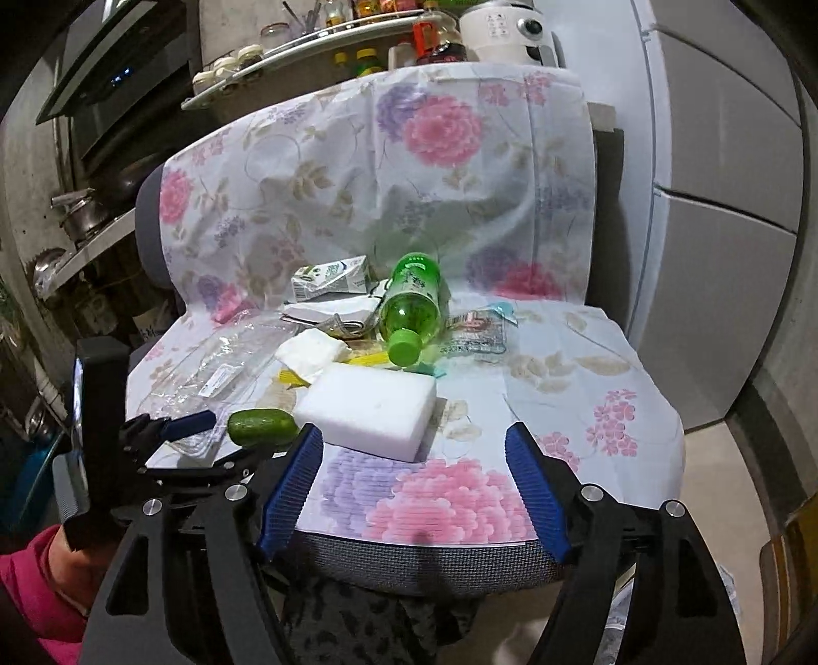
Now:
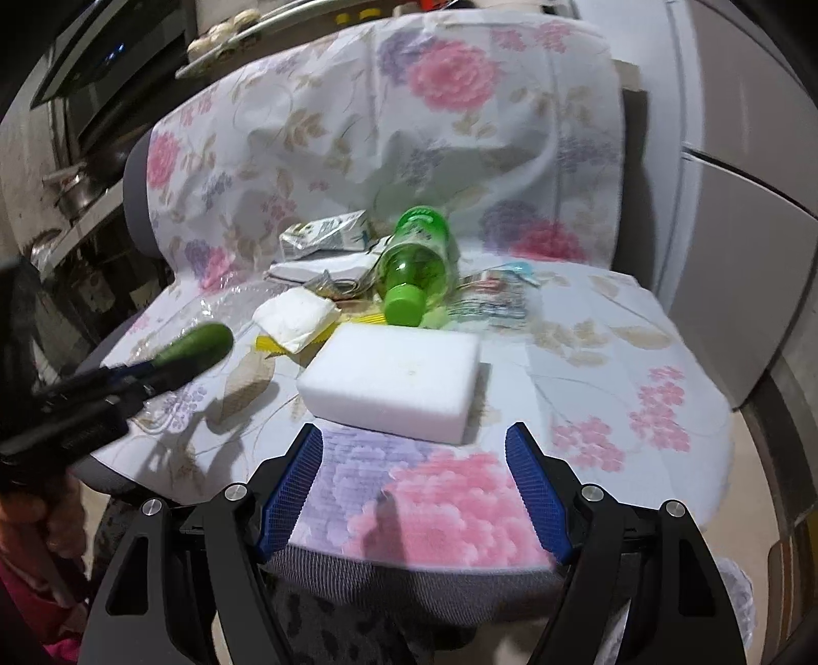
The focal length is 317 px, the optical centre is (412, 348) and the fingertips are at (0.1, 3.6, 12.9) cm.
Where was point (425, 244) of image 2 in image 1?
[420, 292]
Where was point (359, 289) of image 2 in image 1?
[364, 329]
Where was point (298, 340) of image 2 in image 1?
[316, 375]
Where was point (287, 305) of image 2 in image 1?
[305, 344]
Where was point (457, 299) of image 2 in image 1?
[448, 337]
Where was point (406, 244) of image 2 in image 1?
[404, 293]
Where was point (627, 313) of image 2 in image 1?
[592, 344]
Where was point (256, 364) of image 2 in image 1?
[280, 394]
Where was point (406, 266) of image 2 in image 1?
[405, 312]
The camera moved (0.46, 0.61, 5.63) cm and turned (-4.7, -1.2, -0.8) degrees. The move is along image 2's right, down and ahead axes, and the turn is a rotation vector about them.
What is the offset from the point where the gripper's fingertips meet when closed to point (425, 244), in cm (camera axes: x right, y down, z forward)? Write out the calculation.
In image 1: (420, 292)
Lens distortion: too large to triangulate
Depth ≈ 26.3 cm
Right of the camera ≈ 1.1 cm
Down from the camera ≈ -9.0 cm
From the fingertips = (right, down, depth) - fingertips = (1.1, -9.0, 26.3) - (0.1, 3.6, 12.9) = (1.0, -12.6, 13.4) cm
Between the fingers? no
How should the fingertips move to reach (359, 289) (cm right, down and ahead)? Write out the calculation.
In image 1: (364, 329)
Lens distortion: too large to triangulate
Depth ≈ 29.2 cm
Right of the camera ≈ -5.0 cm
Down from the camera ≈ -5.6 cm
From the fingertips = (right, down, depth) - fingertips = (-5.0, -5.6, 29.2) - (0.1, 3.6, 12.9) = (-5.1, -9.2, 16.3) cm
Between the fingers? no
